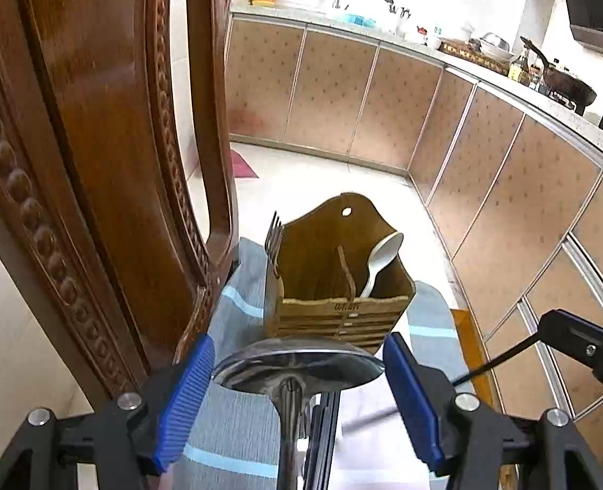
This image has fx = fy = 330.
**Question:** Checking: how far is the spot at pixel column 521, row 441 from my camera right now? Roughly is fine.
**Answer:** Estimated at 6 cm.

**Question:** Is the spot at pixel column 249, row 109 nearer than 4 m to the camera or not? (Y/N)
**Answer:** Y

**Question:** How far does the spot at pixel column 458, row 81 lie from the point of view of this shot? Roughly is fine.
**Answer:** Roughly 132 cm from the viewpoint.

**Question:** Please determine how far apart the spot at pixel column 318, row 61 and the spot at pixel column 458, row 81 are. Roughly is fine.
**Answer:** Around 71 cm.

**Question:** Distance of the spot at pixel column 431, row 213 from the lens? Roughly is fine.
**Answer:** Roughly 150 cm from the viewpoint.

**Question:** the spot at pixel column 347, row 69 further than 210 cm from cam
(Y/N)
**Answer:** N

